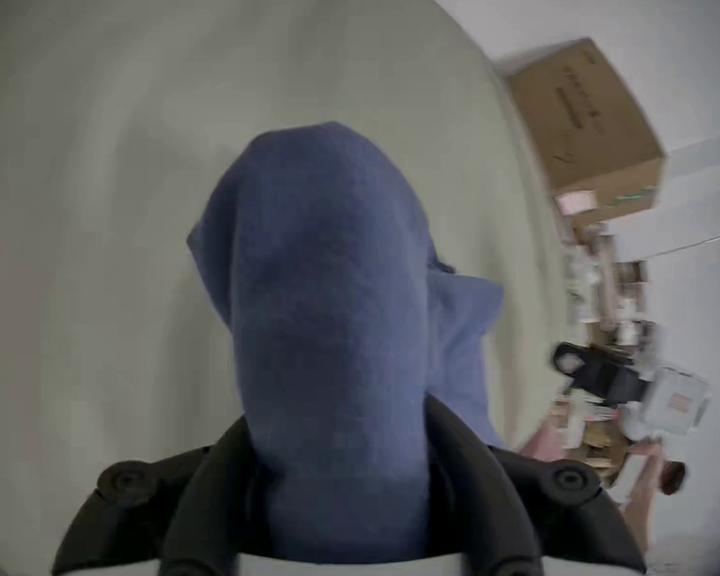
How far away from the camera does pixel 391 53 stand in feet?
0.765

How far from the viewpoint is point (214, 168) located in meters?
0.109

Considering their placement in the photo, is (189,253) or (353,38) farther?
(353,38)

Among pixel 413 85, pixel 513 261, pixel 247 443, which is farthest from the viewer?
pixel 513 261

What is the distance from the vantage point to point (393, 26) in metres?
0.257

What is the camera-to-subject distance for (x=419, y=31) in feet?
1.042

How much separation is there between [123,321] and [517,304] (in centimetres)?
39.9

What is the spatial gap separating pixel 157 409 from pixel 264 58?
206 millimetres

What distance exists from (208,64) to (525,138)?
93.4 cm

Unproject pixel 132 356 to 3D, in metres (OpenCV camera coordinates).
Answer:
(-0.088, 0.029, 0.081)

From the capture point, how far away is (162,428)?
83 mm

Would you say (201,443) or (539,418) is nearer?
(201,443)

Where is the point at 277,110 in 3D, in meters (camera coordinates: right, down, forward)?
(-0.049, -0.105, 0.134)

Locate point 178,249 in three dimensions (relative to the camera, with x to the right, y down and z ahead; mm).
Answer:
(-76, -15, 97)

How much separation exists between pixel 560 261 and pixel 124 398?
0.898 meters

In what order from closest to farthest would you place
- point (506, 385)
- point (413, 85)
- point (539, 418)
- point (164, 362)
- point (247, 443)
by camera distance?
point (247, 443) → point (164, 362) → point (413, 85) → point (506, 385) → point (539, 418)

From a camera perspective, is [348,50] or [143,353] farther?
[348,50]

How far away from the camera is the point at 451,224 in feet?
0.791

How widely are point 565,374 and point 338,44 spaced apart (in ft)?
1.340

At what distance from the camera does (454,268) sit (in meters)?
0.228

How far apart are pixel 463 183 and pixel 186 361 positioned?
0.298 m

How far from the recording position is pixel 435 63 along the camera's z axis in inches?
12.37

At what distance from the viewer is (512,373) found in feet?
0.998
